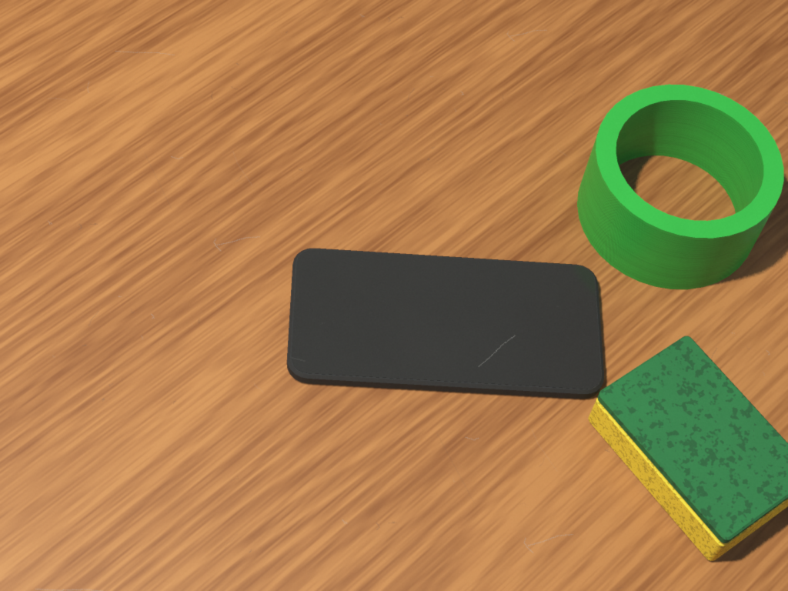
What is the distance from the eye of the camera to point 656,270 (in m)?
0.754

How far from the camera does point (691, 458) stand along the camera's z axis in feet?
2.243

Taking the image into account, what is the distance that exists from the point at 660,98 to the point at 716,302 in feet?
0.359

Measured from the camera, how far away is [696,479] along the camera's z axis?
678 millimetres

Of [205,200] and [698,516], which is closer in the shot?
[698,516]

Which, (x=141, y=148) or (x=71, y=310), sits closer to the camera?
(x=71, y=310)

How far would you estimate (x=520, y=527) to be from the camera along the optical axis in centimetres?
68.9

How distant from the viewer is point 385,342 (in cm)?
72.4

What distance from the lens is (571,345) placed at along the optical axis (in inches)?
28.88

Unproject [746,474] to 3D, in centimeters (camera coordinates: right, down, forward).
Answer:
(16.2, 8.2, 68.2)

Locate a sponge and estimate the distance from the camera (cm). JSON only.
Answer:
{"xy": [696, 445], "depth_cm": 68.7}

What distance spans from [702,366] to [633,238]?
0.249 ft

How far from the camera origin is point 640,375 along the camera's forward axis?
70.5cm

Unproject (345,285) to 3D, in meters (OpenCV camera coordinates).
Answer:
(-0.024, -0.005, 0.740)

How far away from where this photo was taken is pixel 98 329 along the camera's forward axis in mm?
723

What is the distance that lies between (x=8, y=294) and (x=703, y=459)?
343mm

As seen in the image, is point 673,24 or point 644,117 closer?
point 644,117

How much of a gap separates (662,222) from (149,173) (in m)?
0.265
